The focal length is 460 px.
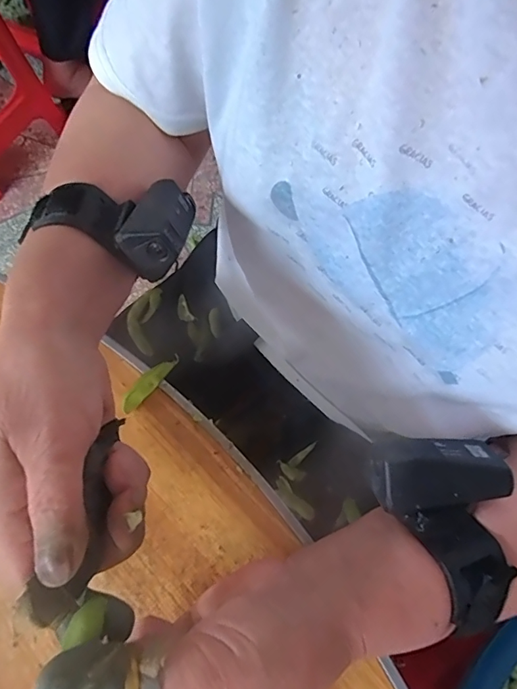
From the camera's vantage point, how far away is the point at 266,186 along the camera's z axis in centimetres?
26.0

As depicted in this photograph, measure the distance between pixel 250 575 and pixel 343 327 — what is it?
0.164 meters

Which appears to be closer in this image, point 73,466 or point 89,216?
point 73,466

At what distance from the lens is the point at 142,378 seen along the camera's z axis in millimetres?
288

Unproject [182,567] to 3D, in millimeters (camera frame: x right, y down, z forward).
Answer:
(-43, 125, 259)

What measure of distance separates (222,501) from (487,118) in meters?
0.229

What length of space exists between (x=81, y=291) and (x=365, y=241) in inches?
6.04

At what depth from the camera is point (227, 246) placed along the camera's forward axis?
1.352ft

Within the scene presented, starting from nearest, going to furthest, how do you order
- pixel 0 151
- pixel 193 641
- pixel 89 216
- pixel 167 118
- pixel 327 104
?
pixel 193 641 → pixel 327 104 → pixel 89 216 → pixel 167 118 → pixel 0 151

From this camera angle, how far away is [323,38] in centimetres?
20.2

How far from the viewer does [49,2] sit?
105.2 cm

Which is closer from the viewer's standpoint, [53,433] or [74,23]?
[53,433]

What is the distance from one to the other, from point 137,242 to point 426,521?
206 millimetres

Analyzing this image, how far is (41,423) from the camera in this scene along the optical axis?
0.184m

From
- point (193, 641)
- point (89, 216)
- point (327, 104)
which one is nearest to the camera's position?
point (193, 641)

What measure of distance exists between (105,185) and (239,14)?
11.9cm

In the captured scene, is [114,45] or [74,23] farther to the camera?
[74,23]

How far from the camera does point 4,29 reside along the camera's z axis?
1.048m

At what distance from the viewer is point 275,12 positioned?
0.663 ft

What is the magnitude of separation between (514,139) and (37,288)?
216mm

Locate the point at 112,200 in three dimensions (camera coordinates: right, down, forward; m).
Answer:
(-0.089, -0.088, 0.283)

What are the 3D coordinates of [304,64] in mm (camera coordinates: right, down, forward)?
(21, -129, 213)

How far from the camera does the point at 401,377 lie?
0.297 meters
